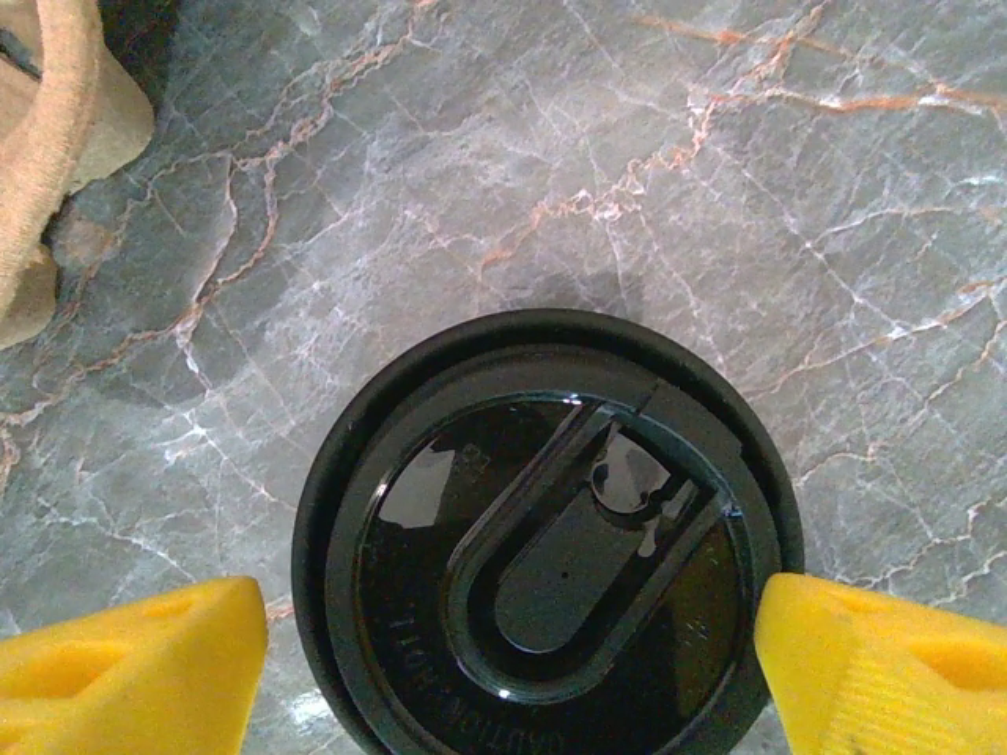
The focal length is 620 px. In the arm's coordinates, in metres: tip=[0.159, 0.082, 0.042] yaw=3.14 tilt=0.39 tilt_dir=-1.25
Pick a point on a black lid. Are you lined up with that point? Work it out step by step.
Black lid: at (546, 515)
Spot straight below the gripper: (518, 580)
Error right in the image: about 0.004 m
Error up in the image: about 0.010 m
Image right, in the arm's axes = (cos(yaw), sin(yaw)) = (cos(3.14), sin(3.14)) = (-1.000, 0.002)
Image up, in the arm's axes = (-sin(yaw), cos(yaw)) = (-0.002, -1.000)
Move = error right * image right + error up * image up = 0.004 * (-1.000, 0.002) + 0.010 * (-0.002, -1.000) = (-0.004, -0.010) m
Goal = tip + move = (0.159, 0.082) + (-0.004, -0.010) = (0.155, 0.072) m
Length of the move = sqrt((-0.004)^2 + (-0.010)^2) = 0.011 m
Lined up (within 0.02 m)? 0.011 < 0.02, so yes
